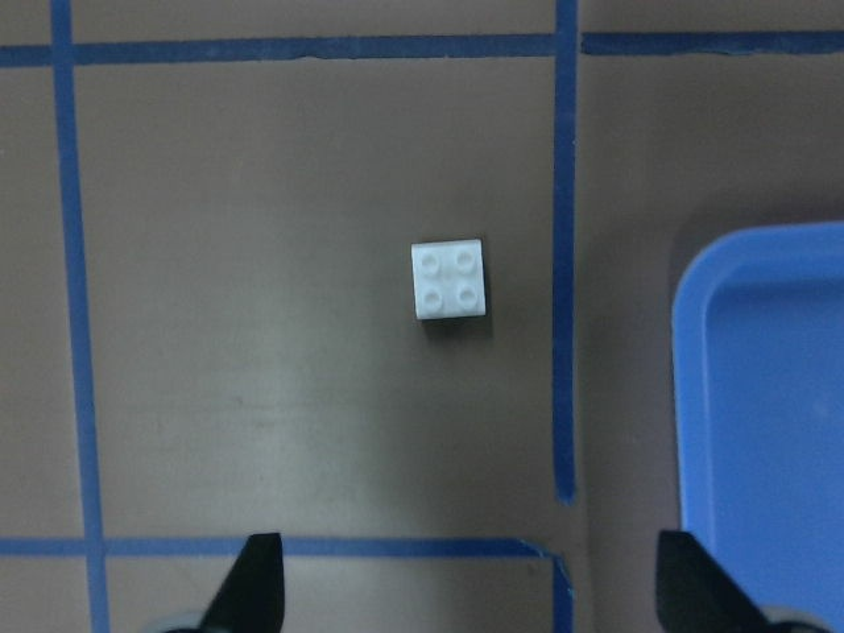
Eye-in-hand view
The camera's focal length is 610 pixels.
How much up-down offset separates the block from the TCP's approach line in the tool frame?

Up: 2.6 inches.

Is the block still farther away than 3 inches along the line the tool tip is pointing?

Yes.

